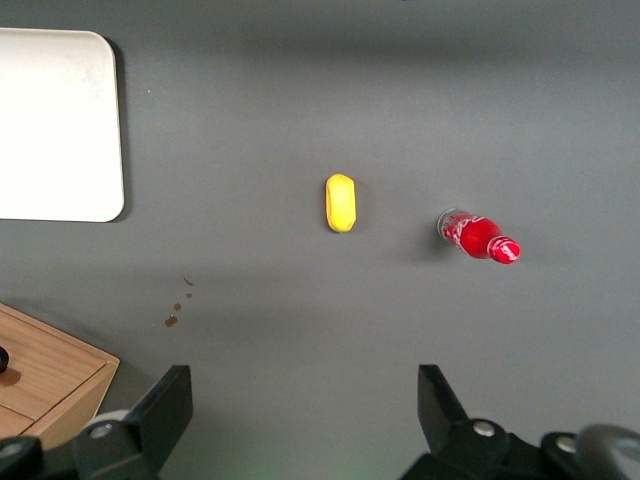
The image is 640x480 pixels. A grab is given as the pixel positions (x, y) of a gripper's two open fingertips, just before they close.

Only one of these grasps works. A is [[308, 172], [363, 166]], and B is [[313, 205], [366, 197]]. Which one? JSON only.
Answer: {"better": "B", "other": "slips"}

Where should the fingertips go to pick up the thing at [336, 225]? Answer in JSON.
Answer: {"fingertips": [[319, 203], [360, 201]]}

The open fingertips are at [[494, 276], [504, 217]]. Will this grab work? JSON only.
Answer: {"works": true}

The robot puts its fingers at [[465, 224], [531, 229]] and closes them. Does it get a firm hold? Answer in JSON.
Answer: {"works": false, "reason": "slips"}

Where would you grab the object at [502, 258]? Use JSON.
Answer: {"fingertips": [[481, 263], [501, 225]]}

